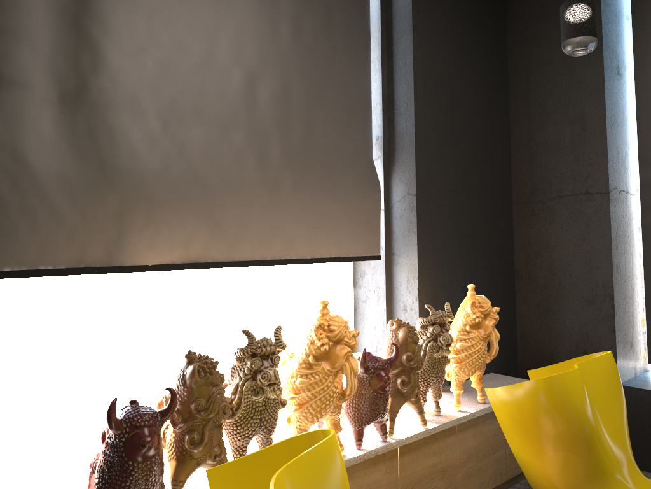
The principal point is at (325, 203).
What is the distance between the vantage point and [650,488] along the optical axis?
91.8 inches

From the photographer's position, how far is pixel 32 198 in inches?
85.1

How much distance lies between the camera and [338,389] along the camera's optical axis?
7.41 feet

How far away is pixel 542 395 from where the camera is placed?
2.28m

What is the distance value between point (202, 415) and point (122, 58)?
150cm

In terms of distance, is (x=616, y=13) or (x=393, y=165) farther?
(x=616, y=13)

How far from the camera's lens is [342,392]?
2.29m

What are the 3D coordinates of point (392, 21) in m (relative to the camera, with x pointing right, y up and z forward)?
(0.43, 1.15, 3.57)

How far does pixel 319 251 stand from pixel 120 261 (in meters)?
1.12

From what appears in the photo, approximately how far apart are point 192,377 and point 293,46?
191 centimetres

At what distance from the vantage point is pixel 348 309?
3642 millimetres

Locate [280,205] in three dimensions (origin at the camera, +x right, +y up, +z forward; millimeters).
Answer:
(-236, -12, 2960)

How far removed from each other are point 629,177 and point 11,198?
371cm

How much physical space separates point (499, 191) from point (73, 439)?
3.02 metres

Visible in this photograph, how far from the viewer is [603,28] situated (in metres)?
3.70

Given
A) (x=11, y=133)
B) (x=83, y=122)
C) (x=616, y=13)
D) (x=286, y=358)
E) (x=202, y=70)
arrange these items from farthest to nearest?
(x=616, y=13) > (x=202, y=70) > (x=286, y=358) > (x=83, y=122) > (x=11, y=133)

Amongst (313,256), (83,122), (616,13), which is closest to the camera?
(83,122)

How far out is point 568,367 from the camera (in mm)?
2820

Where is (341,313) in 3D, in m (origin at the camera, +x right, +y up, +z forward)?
(0.11, -0.73, 3.75)

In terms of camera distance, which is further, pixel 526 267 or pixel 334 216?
pixel 526 267

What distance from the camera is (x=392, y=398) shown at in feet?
8.46

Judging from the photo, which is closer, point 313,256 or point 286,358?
point 286,358

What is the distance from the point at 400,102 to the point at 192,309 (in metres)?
1.75
